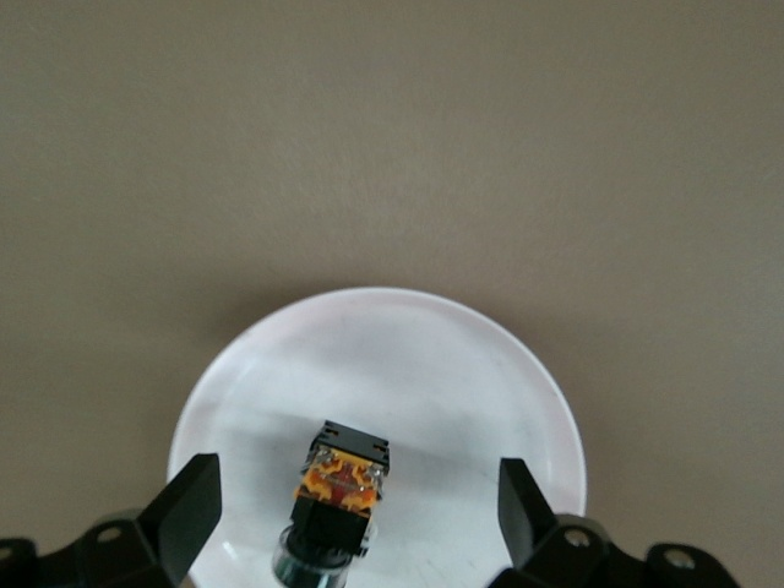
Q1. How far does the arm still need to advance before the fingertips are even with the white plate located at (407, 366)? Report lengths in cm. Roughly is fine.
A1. 5 cm from the fingertips.

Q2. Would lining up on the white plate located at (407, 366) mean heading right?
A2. Yes.

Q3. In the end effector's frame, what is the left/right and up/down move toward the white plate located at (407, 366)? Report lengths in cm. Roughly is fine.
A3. It's 2 cm to the right and 2 cm up.

